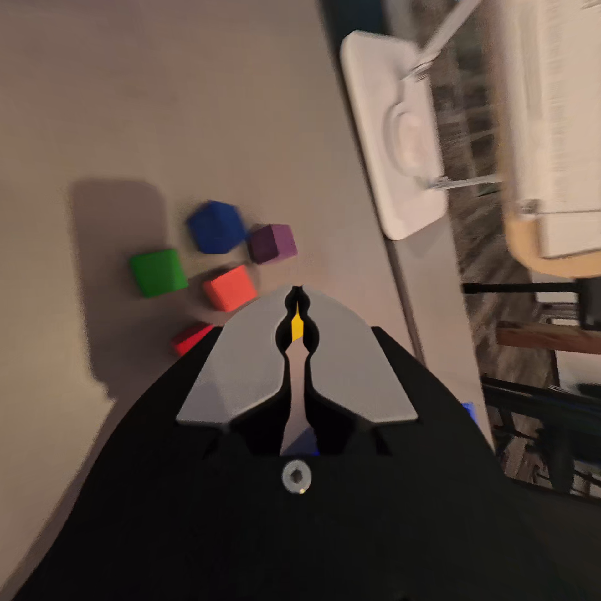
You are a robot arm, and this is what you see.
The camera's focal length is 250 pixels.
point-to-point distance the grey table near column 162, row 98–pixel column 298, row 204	4.8 inches
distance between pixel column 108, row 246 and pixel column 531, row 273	174.2 inches
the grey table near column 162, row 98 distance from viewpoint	6.7 inches
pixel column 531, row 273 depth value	129.1 inches
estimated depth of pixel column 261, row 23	8.3 inches
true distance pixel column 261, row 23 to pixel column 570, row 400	77.8 inches
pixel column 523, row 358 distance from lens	123.1 inches
